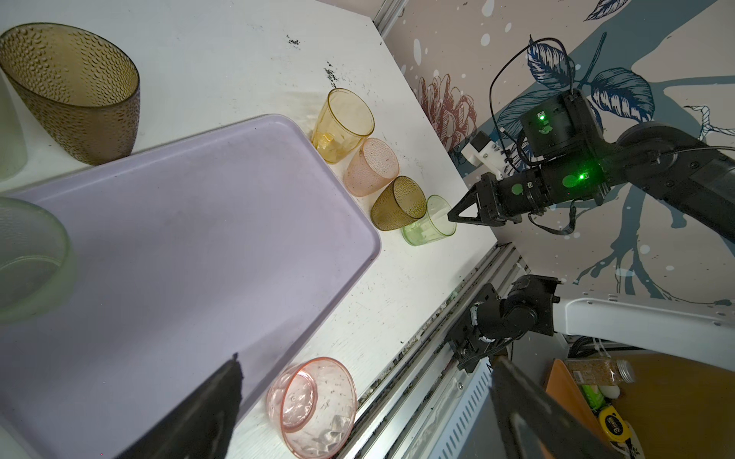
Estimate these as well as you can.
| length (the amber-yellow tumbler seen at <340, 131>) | 10.5 centimetres. |
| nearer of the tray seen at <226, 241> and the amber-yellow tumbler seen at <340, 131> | The tray. |
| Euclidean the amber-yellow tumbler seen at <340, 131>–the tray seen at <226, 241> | 20.6 centimetres. |
